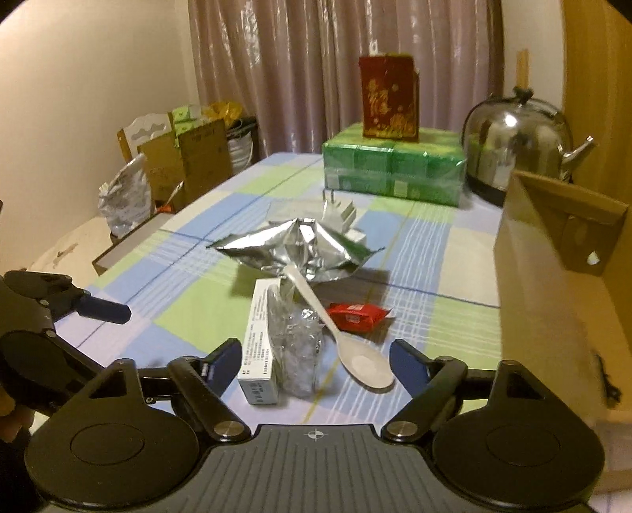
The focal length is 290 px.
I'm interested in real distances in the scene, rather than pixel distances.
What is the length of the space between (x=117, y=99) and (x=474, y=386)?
1969mm

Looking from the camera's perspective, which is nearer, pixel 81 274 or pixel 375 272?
pixel 375 272

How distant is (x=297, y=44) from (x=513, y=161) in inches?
52.67

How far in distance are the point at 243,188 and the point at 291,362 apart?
488mm

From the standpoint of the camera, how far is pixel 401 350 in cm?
11.8

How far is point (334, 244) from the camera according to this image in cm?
29.9

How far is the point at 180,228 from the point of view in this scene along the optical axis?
501mm

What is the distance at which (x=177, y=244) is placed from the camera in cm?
45.8

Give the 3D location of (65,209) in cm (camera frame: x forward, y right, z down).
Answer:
(117.5, -138.5, -36.1)

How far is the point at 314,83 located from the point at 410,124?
110.1 cm

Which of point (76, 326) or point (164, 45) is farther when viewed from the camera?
point (164, 45)

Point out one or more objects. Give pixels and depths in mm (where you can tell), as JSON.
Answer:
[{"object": "crumpled clear wrapper", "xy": [296, 351]}, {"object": "red box", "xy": [389, 99], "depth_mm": 459}, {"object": "white spoon", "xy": [348, 347], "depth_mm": 272}, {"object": "silver foil bag", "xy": [300, 253], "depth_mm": 318}, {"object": "steel kettle", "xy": [518, 138], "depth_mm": 414}, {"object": "cardboard box", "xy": [553, 284], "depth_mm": 150}]

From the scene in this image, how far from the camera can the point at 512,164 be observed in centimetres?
44.2

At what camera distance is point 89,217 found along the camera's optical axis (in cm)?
131.9

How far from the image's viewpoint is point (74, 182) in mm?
1175

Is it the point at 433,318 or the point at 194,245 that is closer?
the point at 433,318

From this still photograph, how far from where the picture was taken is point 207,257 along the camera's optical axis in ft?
1.373

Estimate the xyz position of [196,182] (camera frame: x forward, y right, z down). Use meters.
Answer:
(1.202, -0.526, -0.410)
